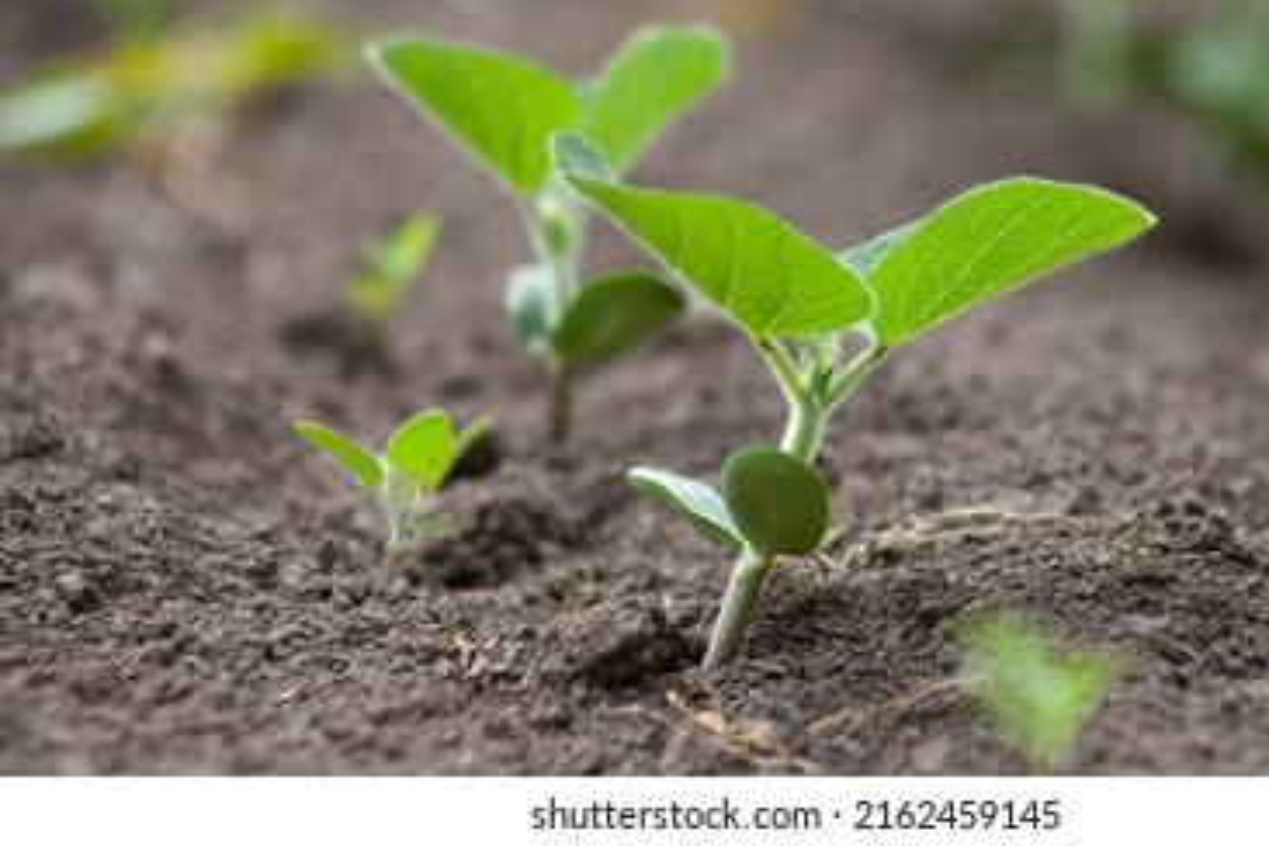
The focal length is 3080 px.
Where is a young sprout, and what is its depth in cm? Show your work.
Pixel: (830, 320)
Edges: (636, 473), (1093, 188)
Span in pixels = sqrt((1093 - 636)^2 + (473 - 188)^2) = 539 px
Physical span: about 6.8 cm
Distance = focal length * physical span / span in pixels = 3080 * 6.8 / 539 = 38.9 cm
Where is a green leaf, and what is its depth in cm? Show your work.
Pixel: (726, 251)
Edges: (556, 161), (858, 320)
Span in pixels = sqrt((858 - 556)^2 + (320 - 161)^2) = 341 px
Physical span: about 4.2 cm
Distance = focal length * physical span / span in pixels = 3080 * 4.2 / 341 = 37.9 cm
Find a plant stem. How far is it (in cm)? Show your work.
Pixel: (736, 608)
Edges: (709, 670), (757, 553)
Span in pixels = sqrt((757 - 709)^2 + (670 - 553)^2) = 126 px
Physical span: about 1.7 cm
Distance = focal length * physical span / span in pixels = 3080 * 1.7 / 126 = 41.6 cm
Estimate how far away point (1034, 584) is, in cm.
41.5
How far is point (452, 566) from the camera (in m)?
0.45
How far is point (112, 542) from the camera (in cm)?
42.9
